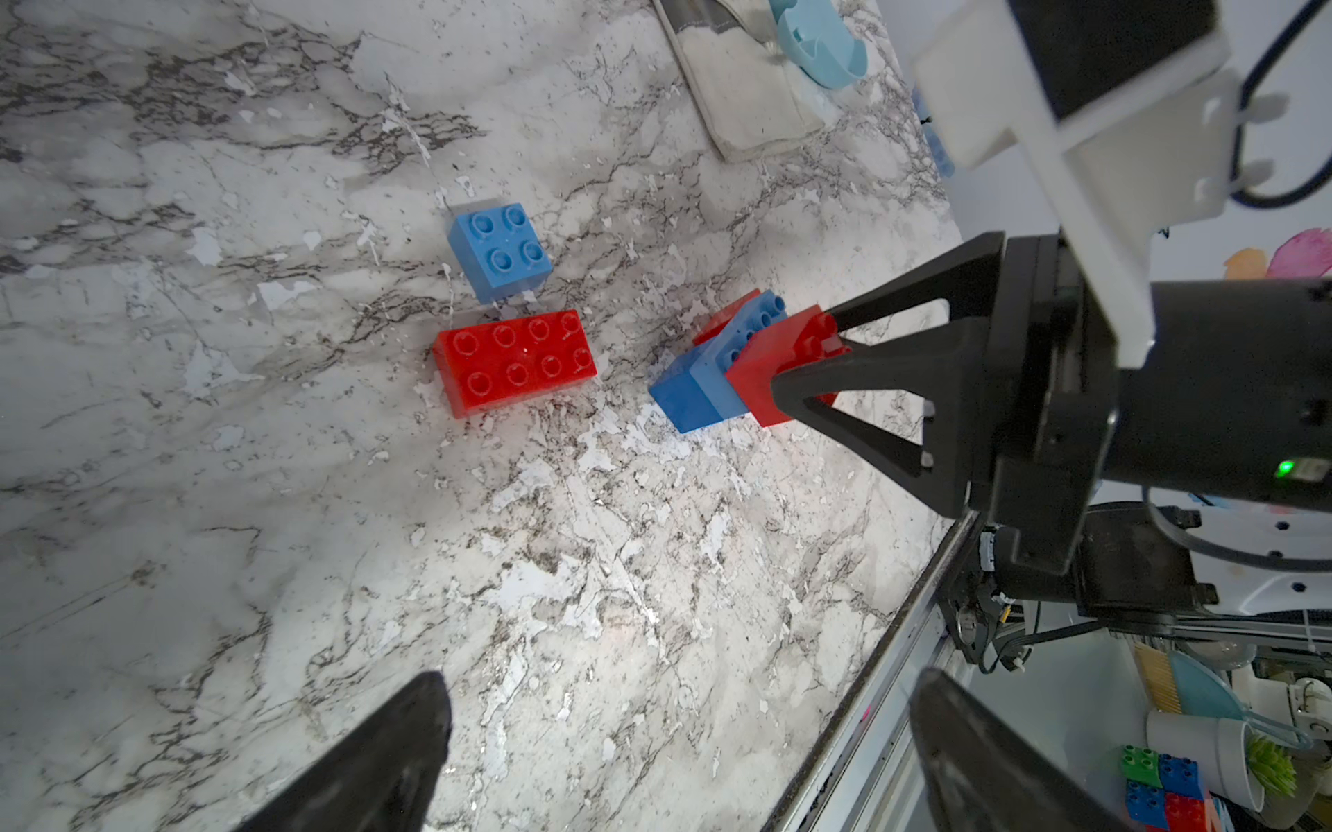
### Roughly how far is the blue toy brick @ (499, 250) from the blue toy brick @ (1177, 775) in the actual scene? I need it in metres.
0.894

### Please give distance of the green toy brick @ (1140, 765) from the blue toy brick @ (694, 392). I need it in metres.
0.786

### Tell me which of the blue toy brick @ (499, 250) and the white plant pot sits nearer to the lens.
blue toy brick

